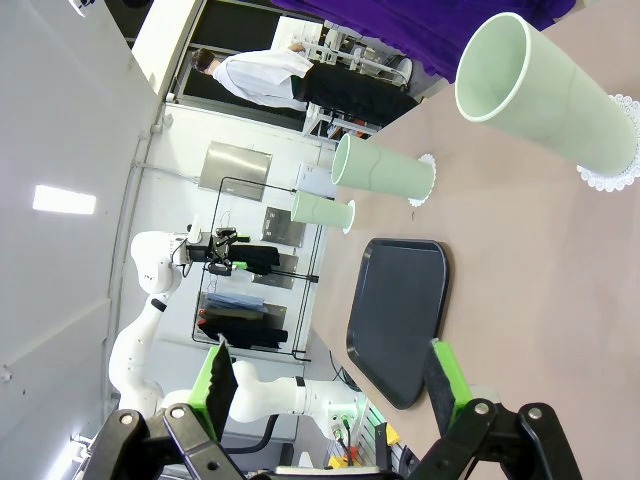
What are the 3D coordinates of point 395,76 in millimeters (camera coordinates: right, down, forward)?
(654, -1605, 3052)

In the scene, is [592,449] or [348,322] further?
[348,322]

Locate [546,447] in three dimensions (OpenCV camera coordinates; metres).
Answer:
(0.058, 0.052, 0.073)

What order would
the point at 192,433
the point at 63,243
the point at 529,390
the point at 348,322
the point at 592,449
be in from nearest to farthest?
the point at 192,433 < the point at 592,449 < the point at 529,390 < the point at 348,322 < the point at 63,243

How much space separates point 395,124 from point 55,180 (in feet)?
9.356

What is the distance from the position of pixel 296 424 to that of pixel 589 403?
470.7 centimetres

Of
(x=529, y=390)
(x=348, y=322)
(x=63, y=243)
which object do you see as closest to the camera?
(x=529, y=390)

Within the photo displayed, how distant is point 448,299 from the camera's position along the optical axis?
1.580ft

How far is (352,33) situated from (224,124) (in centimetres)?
207.3

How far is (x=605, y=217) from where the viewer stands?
0.253m

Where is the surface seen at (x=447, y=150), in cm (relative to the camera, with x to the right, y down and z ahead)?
(20.0, -16.3, 55.5)

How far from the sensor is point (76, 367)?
10.379ft

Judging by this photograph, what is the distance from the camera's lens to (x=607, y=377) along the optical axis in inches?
8.61

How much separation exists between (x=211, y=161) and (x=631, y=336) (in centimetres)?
442.5

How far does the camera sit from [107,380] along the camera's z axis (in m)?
3.971

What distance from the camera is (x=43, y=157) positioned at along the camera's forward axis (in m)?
2.114

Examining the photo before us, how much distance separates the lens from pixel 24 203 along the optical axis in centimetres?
199.7

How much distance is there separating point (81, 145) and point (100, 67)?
734 mm

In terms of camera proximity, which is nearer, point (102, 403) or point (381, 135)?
point (381, 135)

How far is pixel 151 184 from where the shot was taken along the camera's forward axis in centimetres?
406.5

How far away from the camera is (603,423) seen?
207 millimetres

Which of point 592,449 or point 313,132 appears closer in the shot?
point 592,449

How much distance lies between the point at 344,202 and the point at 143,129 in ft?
12.490
